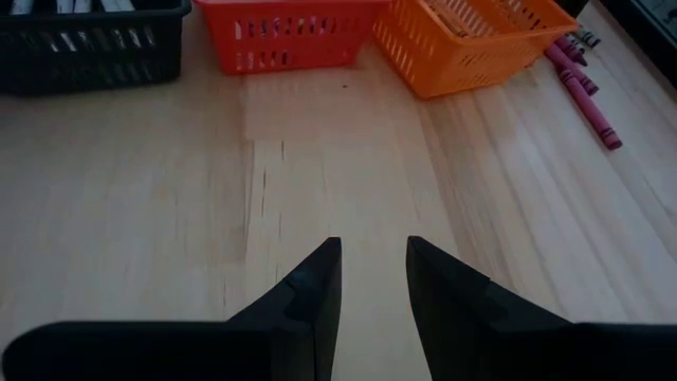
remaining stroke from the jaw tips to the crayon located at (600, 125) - 16.3 cm
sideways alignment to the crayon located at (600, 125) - Right by 18.4 cm
